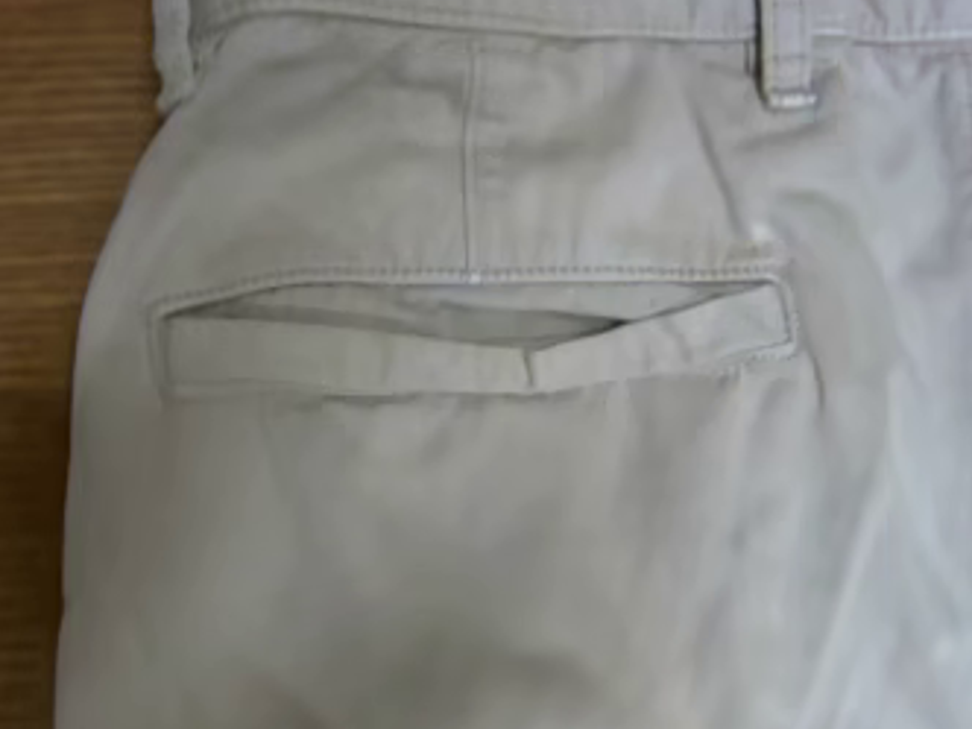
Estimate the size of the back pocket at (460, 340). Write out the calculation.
True span ≈ 15.6 cm
Edges: (156, 342), (794, 338)
Span in pixels = sqrt((794 - 156)^2 + (342 - 338)^2) = 638 px
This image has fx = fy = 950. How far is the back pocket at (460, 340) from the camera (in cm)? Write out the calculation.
Depth = focal length * true span / span in pixels = 950 * 15.6 / 638 = 23.2 cm
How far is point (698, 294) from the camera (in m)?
0.23
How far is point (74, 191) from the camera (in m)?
0.22
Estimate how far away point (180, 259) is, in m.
0.22
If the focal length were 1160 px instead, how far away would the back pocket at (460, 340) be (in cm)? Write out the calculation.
Depth = focal length * true span / span in pixels = 1160 * 15.6 / 638 = 28.4 cm
